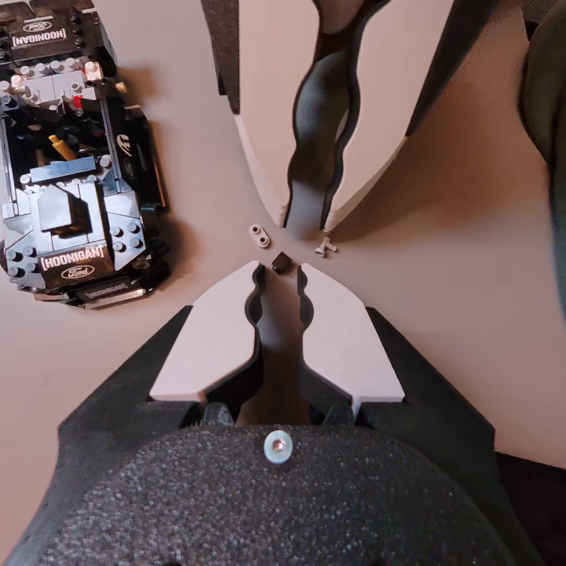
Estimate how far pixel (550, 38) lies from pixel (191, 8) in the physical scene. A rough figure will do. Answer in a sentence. That's roughly 24cm.
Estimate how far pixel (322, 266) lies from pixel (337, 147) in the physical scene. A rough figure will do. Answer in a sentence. That's roughly 7cm.
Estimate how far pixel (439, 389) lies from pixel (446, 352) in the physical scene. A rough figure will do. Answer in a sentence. That's roughly 10cm.
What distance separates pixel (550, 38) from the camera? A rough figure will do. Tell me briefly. 15cm, roughly.
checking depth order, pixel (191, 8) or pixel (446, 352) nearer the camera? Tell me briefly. Pixel (446, 352), I think.
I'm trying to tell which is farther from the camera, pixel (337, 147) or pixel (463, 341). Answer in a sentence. Pixel (463, 341) is further.
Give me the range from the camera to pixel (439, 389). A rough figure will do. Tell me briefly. Roughly 6cm from the viewpoint.
